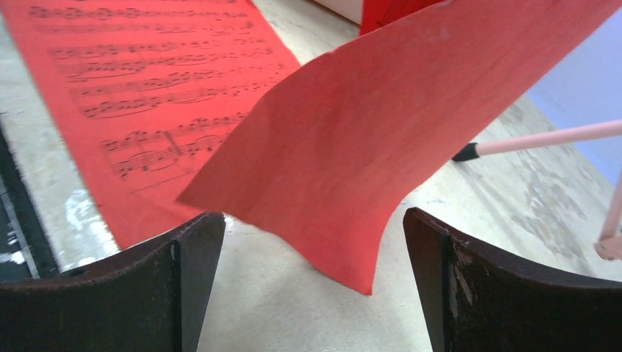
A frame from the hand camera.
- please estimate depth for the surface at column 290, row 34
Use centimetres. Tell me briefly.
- Somewhere near 34.5cm.
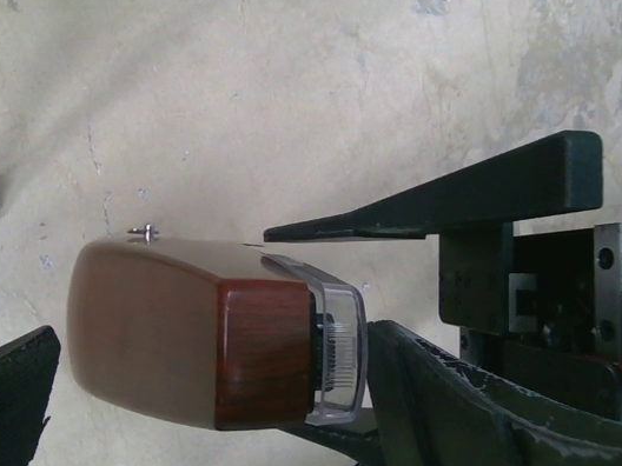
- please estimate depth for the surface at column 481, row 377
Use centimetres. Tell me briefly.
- Somewhere near 10.5cm.
